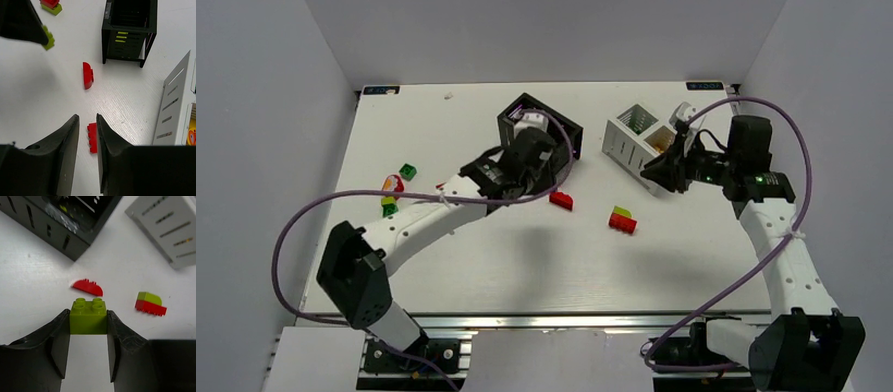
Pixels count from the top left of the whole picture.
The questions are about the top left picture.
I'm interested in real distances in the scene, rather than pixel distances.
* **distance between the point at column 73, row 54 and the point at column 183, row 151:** 45 centimetres
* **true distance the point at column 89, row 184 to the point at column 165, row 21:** 49 centimetres
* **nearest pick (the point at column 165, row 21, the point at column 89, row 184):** the point at column 89, row 184
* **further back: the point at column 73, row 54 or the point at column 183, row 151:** the point at column 73, row 54
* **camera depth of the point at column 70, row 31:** 48 centimetres
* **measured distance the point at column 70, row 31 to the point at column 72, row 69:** 13 centimetres
